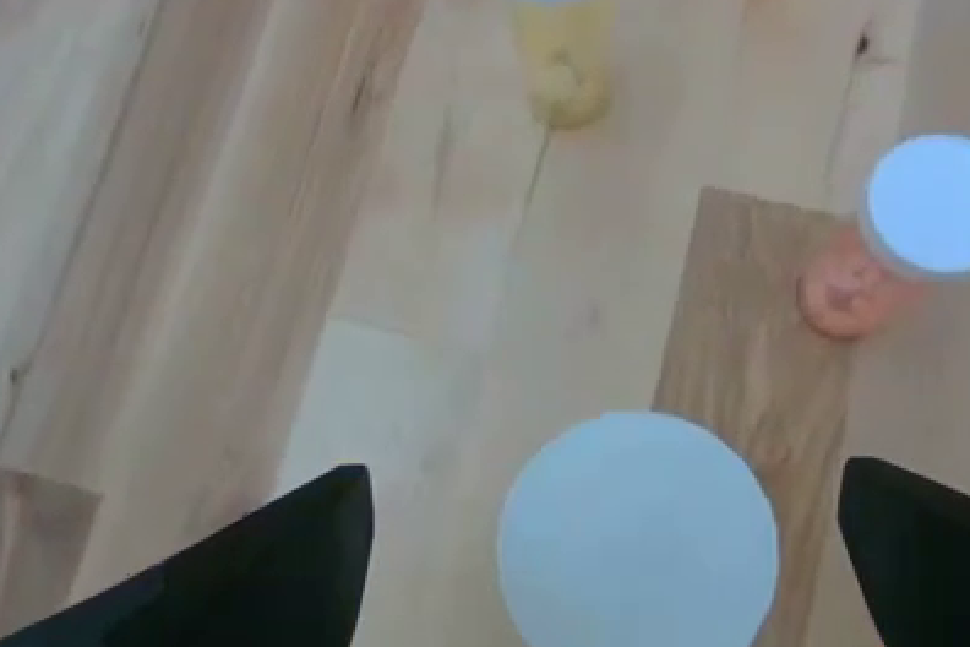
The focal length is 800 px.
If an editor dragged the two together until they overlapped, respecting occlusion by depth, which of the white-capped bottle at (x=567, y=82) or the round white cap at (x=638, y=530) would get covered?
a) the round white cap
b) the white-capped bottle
b)
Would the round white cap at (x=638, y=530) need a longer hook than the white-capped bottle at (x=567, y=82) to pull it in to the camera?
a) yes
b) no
b)
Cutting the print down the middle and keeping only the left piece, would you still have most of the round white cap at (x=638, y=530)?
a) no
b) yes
a)
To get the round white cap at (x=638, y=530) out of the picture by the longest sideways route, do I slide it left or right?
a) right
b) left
b)
